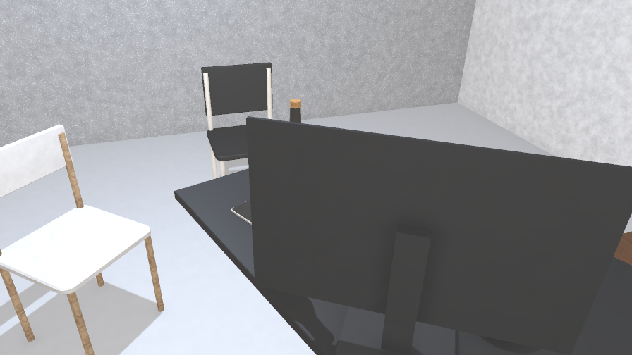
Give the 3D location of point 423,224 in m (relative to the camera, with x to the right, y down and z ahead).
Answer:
(0.175, 0.077, 0.747)

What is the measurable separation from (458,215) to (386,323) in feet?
0.83

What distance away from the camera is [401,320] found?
2.693 ft

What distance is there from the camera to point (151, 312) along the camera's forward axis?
6.977 feet

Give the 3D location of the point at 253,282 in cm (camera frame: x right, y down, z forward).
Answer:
(-14.4, 24.4, 105.9)

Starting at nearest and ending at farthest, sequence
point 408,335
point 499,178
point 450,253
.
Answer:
point 499,178
point 450,253
point 408,335

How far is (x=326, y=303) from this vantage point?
980 millimetres

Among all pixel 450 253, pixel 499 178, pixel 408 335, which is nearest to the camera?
pixel 499 178

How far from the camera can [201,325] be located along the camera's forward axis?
2063mm

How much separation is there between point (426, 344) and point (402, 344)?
0.198ft

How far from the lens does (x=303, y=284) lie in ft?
2.89

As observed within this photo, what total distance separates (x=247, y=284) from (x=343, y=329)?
147.3 centimetres

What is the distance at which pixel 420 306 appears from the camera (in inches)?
32.61

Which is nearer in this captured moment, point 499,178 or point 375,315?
point 499,178

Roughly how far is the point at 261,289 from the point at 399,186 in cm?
46.3

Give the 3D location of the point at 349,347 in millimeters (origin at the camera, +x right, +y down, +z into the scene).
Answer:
(63, 323, 868)

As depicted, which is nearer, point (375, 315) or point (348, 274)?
point (348, 274)

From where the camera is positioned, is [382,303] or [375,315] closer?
[382,303]

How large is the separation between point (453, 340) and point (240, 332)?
1.35 meters

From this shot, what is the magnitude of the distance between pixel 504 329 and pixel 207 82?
2281mm

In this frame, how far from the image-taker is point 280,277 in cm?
89.0

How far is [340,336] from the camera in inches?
35.07

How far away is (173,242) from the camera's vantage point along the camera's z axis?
8.496 feet
